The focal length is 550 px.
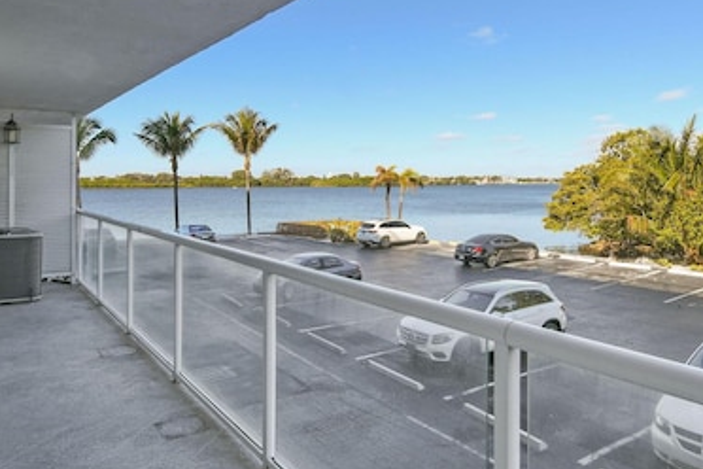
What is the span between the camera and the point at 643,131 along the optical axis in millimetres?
23538

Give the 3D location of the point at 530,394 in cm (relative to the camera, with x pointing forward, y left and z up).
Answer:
(126, -40, -35)

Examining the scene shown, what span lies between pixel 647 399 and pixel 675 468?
11 cm

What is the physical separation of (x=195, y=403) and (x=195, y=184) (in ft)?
157

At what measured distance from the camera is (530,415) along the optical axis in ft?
4.10

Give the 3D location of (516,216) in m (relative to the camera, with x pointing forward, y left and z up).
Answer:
(47.84, -14.39, 1.65)

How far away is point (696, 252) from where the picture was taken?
21.7 m

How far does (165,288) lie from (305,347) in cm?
187

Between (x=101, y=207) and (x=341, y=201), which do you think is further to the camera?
(x=341, y=201)

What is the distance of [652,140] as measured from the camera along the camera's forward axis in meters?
23.3

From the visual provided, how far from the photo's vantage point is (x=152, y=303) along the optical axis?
13.3 feet

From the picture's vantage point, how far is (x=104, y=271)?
5.38 meters

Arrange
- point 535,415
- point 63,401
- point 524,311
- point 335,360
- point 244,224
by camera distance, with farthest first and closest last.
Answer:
point 244,224, point 524,311, point 63,401, point 335,360, point 535,415

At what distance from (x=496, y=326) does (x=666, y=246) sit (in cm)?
2439

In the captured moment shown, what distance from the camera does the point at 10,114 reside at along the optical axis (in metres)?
6.43

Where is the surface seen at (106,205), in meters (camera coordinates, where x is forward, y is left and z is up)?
(53.92, 23.59, 2.95)

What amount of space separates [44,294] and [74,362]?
277cm

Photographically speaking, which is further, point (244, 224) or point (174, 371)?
point (244, 224)

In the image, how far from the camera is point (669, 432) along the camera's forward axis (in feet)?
3.36

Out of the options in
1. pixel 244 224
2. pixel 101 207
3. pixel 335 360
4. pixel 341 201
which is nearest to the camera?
pixel 335 360

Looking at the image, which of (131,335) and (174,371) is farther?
(131,335)

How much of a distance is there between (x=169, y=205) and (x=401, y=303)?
6228 centimetres

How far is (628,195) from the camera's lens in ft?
77.4
